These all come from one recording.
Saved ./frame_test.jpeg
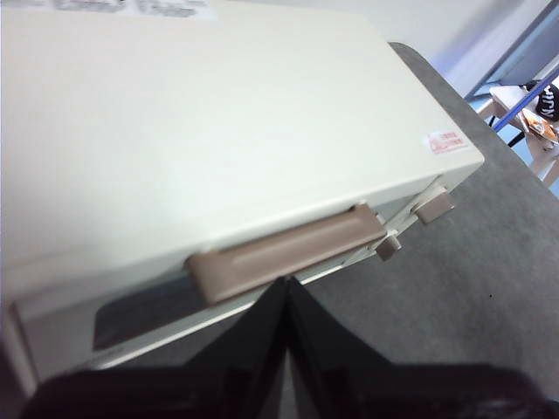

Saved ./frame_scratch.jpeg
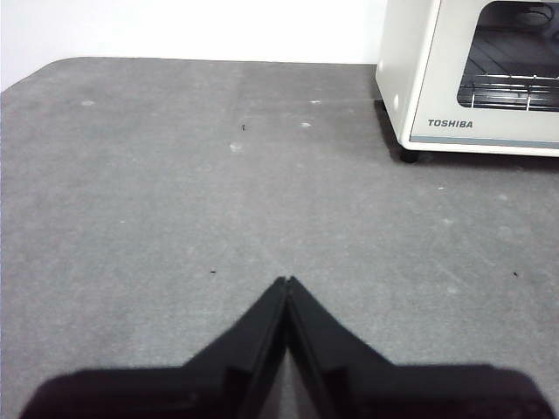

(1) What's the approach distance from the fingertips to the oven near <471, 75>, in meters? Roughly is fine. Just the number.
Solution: 0.25
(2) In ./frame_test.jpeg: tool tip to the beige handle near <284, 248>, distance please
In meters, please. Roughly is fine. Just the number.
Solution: 0.11
